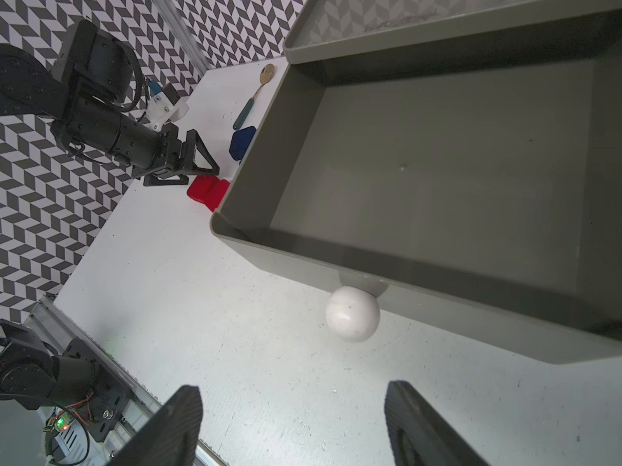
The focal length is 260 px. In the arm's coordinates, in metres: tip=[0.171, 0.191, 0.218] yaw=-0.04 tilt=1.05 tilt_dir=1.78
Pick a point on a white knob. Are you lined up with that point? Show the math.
White knob: pixel (354, 313)
Spot straight below the gripper: (363, 404)
Offset right in the picture ≈ 0.023 m (as if seen from straight overhead; perspective puts the point's pixel left of the landing spot)
Offset up in the picture ≈ 0.035 m
Picture right, in the arm's axes = (cos(yaw), sin(yaw)) = (cos(-0.04), sin(-0.04)) = (0.999, -0.040)
Picture up, in the arm's axes = (-sin(yaw), cos(yaw)) = (0.040, 0.999)
Move = offset right * picture right + offset up * picture up = 0.023 * (0.999, -0.040) + 0.035 * (0.040, 0.999) = (0.024, 0.034) m
Target = tip + move = (0.171, 0.191) + (0.024, 0.034) = (0.195, 0.225) m
Distance to move = sqrt(0.024^2 + 0.034^2) = 0.042 m
Lined up (within 0.02 m)? 0.042 >= 0.02, so no
